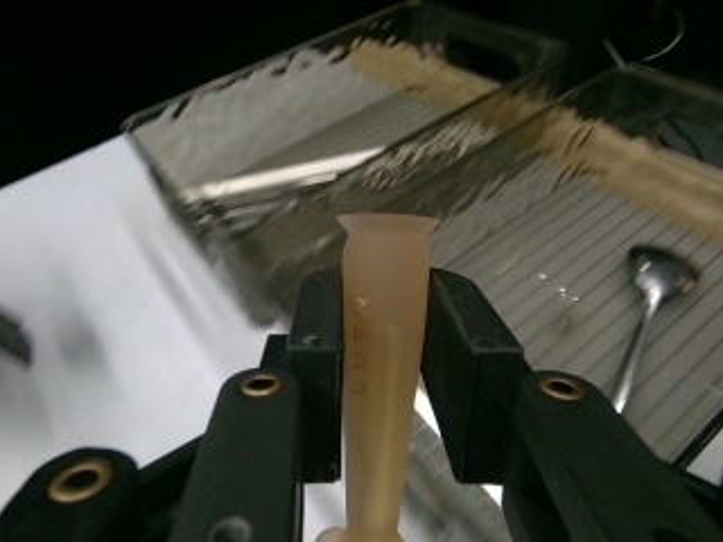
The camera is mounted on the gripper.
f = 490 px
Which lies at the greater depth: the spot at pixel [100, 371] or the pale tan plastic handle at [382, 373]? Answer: It's the spot at pixel [100, 371].
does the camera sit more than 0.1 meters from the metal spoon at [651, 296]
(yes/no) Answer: Yes
